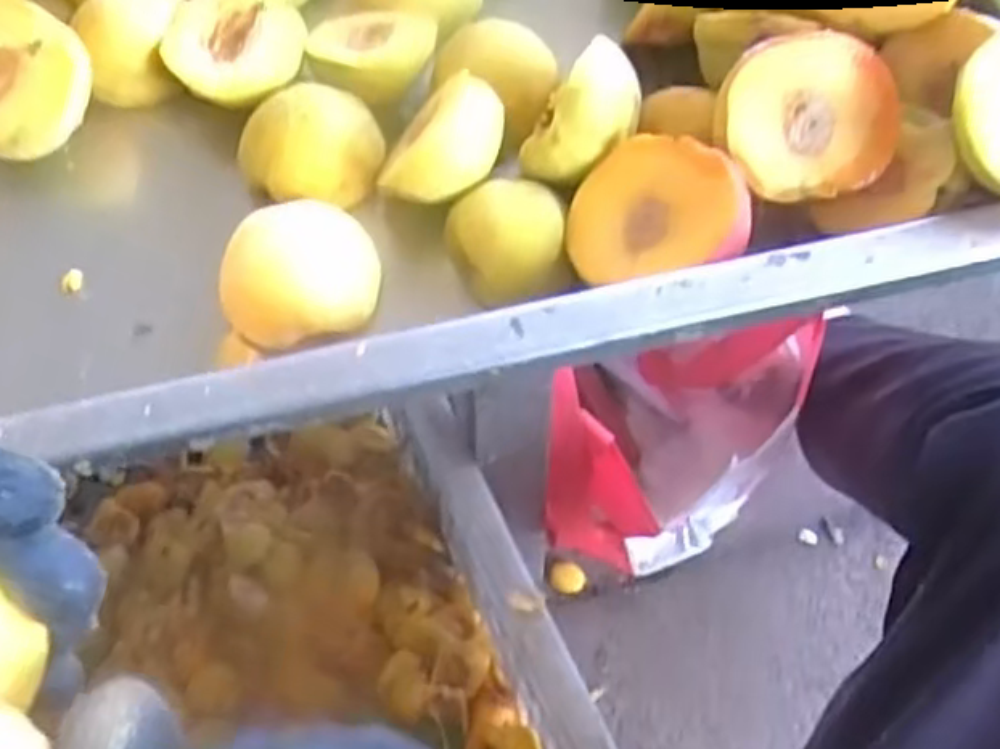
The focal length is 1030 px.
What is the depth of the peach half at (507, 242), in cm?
41.4
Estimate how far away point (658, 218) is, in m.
0.39
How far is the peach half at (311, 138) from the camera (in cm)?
43.0
